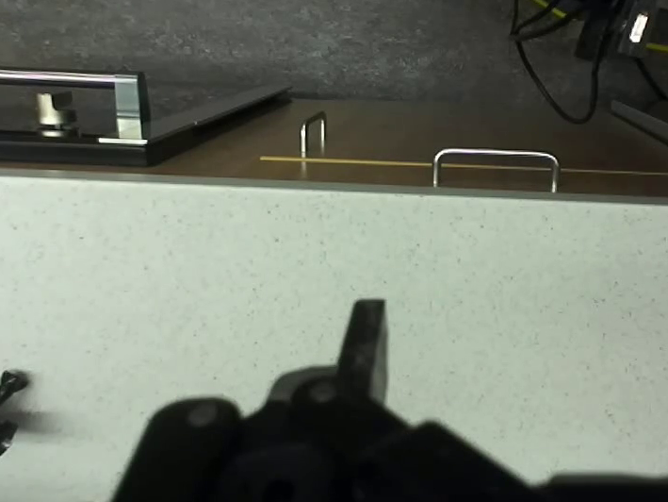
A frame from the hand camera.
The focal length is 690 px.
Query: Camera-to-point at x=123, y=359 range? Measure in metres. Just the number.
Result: 0.570
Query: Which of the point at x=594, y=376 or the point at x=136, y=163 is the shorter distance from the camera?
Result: point at x=594, y=376
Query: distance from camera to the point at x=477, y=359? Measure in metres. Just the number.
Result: 0.516
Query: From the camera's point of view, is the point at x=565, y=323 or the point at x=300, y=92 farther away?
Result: point at x=300, y=92
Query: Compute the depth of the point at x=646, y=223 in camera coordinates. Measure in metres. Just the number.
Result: 0.457
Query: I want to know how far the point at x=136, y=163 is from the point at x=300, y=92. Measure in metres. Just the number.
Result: 0.755
